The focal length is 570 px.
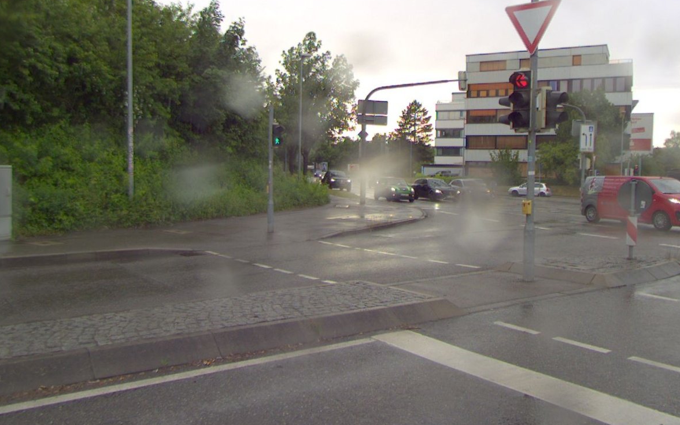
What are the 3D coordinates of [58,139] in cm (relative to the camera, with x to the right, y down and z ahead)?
(-799, -200, 1571)

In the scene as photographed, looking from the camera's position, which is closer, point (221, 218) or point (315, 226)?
point (315, 226)

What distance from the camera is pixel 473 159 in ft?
242

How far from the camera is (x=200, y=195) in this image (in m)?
17.5

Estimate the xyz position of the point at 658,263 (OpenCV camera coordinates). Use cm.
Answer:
(551, 83, 1019)

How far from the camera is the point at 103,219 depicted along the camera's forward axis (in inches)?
548

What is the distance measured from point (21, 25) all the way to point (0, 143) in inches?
118

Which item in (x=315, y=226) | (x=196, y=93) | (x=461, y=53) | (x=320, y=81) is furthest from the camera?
(x=320, y=81)

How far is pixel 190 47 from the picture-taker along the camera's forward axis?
71.7 ft

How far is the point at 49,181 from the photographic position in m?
13.7

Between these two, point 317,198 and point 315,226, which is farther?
point 317,198

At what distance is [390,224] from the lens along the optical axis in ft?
59.0

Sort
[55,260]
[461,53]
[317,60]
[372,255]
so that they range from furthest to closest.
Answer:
1. [317,60]
2. [372,255]
3. [55,260]
4. [461,53]

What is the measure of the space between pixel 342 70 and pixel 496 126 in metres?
42.5

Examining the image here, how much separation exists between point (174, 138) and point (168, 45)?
12.4 ft

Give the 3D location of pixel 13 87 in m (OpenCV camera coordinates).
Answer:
(-8.06, -2.95, 13.55)

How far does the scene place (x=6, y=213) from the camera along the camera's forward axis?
1146 cm

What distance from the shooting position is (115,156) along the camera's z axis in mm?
15935

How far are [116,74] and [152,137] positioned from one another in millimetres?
2658

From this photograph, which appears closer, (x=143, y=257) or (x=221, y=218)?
(x=143, y=257)

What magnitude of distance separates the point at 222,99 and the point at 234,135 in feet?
7.54

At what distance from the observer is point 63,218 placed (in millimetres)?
12759

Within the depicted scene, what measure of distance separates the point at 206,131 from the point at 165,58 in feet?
12.3
